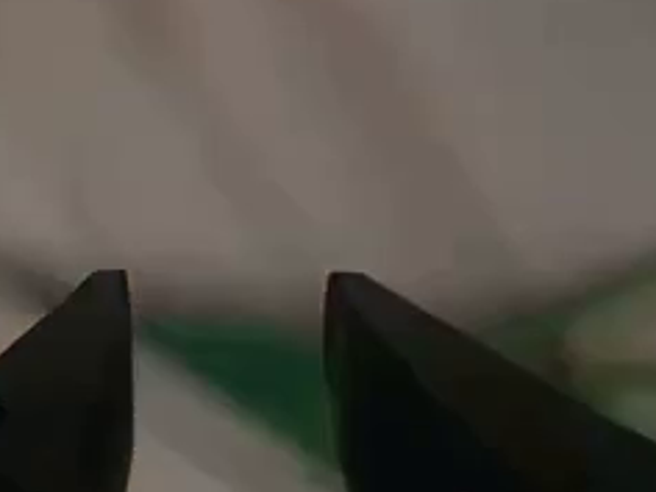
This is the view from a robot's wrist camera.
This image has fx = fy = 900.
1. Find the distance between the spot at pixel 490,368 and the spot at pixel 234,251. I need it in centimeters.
12.6 cm
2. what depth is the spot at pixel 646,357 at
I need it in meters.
0.180 m
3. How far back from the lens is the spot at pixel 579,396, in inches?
7.4 in
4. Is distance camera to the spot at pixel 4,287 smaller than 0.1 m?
no
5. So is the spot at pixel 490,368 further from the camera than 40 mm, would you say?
yes
